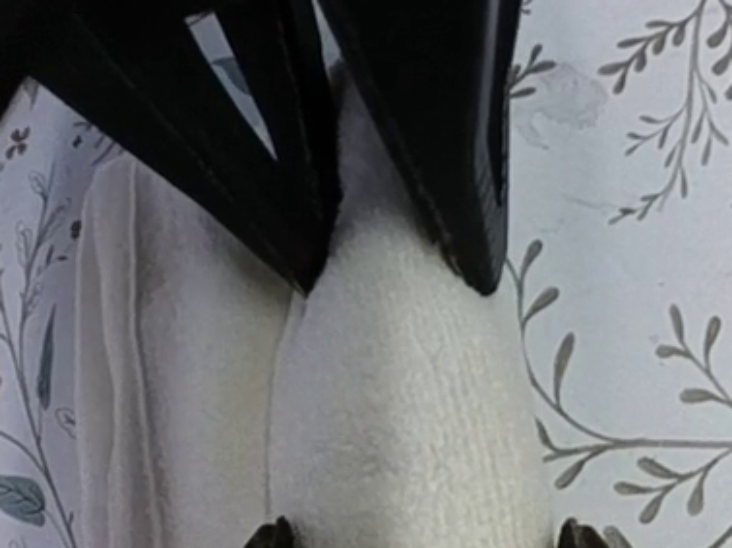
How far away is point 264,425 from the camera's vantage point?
140mm

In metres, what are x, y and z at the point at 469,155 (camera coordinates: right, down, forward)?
(0.014, -0.016, 0.085)

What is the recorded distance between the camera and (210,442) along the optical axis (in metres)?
0.14

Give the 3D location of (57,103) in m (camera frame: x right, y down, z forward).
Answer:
(-0.107, -0.056, 0.205)

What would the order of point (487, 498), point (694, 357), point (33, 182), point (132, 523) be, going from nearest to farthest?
point (487, 498), point (694, 357), point (132, 523), point (33, 182)

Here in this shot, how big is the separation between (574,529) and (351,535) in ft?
0.10

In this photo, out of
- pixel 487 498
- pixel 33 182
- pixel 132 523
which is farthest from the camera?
pixel 33 182

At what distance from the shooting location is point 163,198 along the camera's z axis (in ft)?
0.54

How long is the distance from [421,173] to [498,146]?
0.041ft

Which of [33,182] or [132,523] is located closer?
[132,523]

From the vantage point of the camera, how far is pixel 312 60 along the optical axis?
12.8 cm

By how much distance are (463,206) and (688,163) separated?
0.222ft

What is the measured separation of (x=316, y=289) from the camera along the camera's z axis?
0.12 metres

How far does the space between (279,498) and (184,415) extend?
52 mm

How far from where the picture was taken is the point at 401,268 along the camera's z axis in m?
0.11

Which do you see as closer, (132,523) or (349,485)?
(349,485)

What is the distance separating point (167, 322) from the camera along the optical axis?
155 mm

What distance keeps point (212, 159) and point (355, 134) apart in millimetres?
37

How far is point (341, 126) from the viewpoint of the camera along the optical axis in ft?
0.43

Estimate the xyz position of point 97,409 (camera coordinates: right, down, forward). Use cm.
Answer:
(-7.2, 3.7, 16.5)

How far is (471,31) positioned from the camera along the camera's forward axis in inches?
2.69

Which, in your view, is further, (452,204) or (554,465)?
(554,465)
